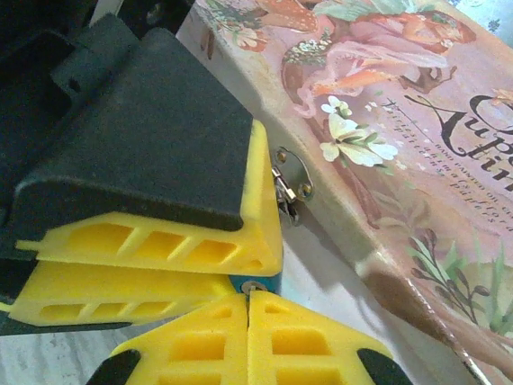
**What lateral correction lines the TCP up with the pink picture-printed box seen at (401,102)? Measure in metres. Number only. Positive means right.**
0.067

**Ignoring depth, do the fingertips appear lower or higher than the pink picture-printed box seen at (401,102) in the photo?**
lower

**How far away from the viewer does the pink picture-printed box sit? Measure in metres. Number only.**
0.150

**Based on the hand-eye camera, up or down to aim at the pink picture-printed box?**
up

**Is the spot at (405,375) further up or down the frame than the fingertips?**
down

